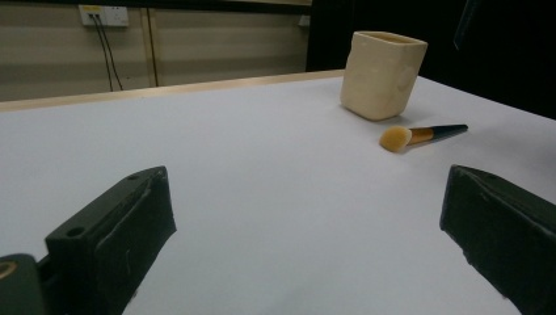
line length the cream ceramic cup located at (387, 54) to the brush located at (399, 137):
4 inches
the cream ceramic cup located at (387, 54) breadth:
4 inches
